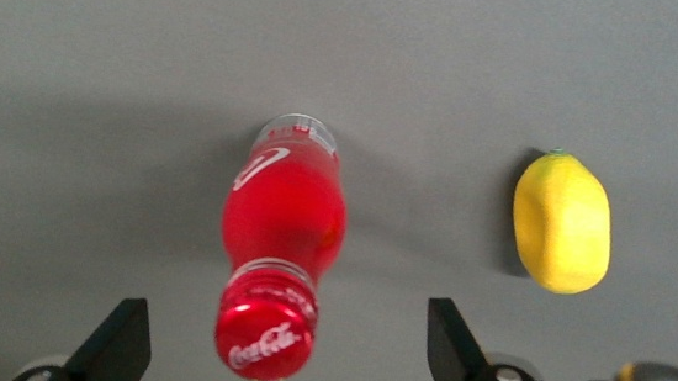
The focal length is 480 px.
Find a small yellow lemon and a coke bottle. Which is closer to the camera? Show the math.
Small yellow lemon: at (562, 222), depth ≈ 26.0 cm
Coke bottle: at (279, 241), depth ≈ 14.7 cm
Depths: 14.7 < 26.0
Closer to the camera: coke bottle
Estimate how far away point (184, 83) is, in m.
0.287
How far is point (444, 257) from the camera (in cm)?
31.7
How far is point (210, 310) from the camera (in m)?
0.326
